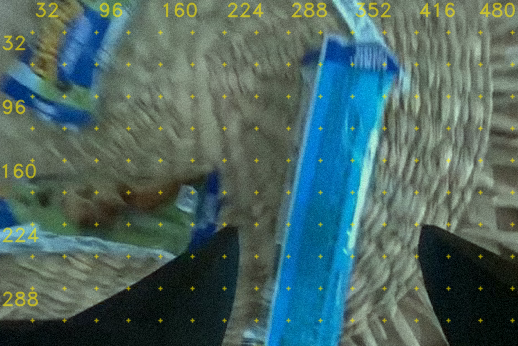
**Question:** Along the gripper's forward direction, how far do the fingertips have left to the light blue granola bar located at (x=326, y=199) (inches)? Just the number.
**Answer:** 1.1

